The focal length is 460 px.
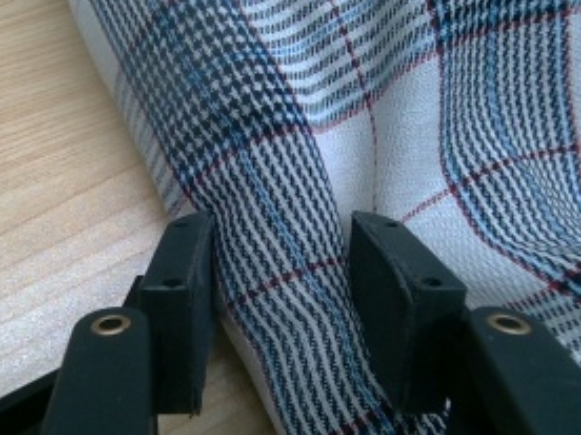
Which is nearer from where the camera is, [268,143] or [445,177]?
[268,143]

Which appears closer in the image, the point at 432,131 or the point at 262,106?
the point at 262,106

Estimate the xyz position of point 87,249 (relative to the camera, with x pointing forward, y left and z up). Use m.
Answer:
(0.108, 0.050, -0.008)

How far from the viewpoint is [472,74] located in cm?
13.5

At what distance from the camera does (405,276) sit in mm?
75

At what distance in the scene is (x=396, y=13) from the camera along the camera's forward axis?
128 millimetres

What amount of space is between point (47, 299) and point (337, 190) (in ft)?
0.24

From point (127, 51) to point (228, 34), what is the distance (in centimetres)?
2.6

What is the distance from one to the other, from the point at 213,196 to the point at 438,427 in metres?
0.06

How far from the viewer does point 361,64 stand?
0.13 meters

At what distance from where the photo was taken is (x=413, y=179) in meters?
0.12

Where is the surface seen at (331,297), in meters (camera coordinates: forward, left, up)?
(0.093, -0.008, -0.016)

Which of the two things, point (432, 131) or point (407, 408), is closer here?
point (407, 408)

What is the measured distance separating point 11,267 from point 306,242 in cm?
7.1

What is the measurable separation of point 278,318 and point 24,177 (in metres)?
0.08

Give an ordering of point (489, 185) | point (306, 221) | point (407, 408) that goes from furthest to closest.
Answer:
point (489, 185) → point (306, 221) → point (407, 408)

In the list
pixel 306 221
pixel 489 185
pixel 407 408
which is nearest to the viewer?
pixel 407 408

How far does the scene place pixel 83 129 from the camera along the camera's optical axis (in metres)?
0.13

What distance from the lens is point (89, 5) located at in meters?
0.11

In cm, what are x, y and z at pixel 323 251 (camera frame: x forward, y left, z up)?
(9.6, -0.6, -0.7)

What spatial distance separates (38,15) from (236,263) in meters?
0.13

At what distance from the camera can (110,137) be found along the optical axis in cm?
12.8

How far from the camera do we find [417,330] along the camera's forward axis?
73 mm
